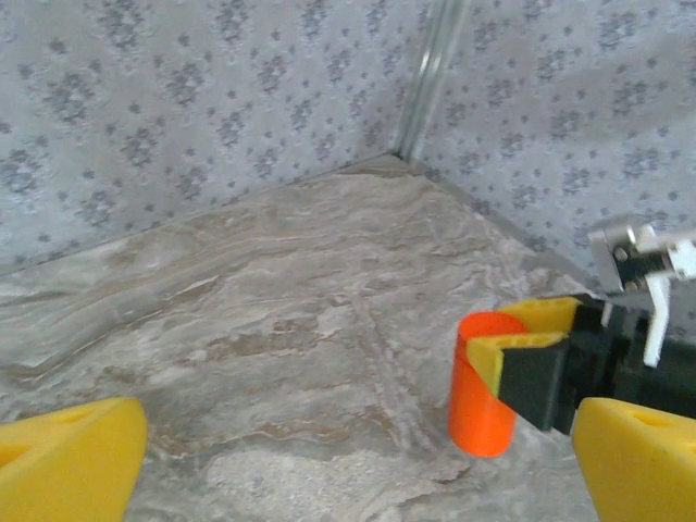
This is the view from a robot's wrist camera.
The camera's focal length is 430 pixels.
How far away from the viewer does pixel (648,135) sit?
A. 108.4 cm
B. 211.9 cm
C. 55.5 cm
C.
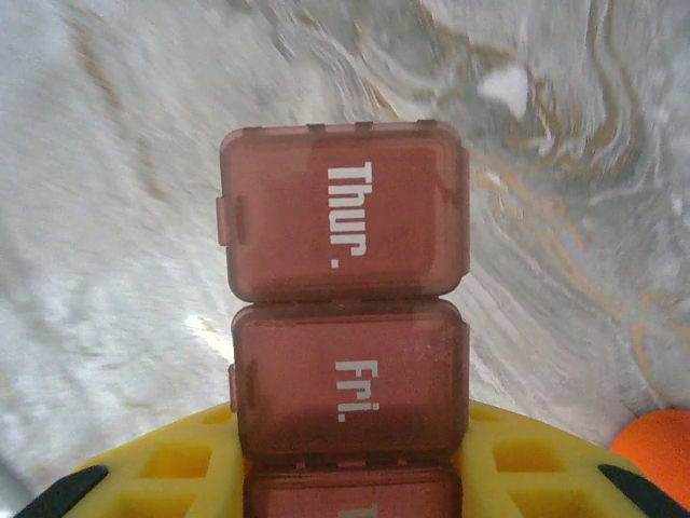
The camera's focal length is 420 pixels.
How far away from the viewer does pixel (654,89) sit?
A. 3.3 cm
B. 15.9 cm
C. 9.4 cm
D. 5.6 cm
B.
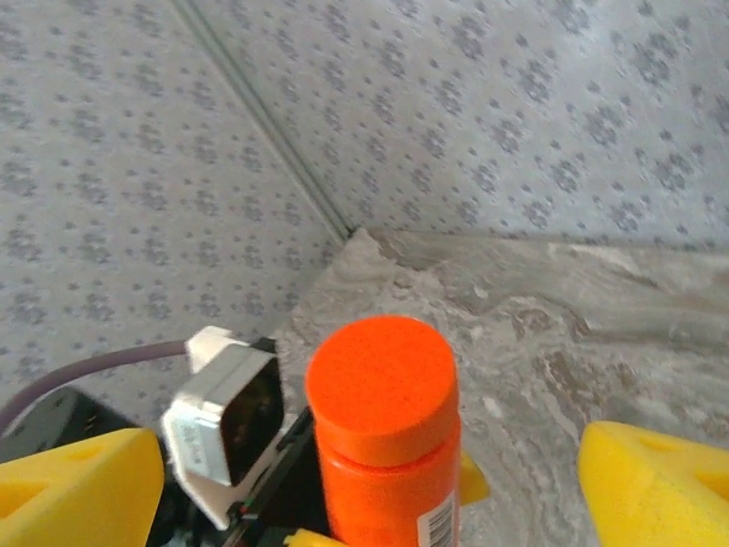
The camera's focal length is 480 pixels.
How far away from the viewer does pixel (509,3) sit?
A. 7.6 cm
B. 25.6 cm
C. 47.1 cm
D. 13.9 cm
C.
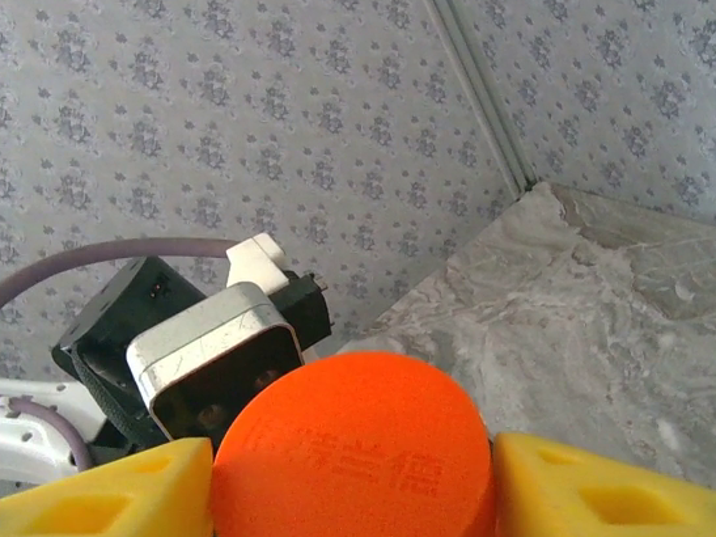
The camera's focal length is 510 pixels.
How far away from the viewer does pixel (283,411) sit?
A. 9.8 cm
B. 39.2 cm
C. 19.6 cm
A.
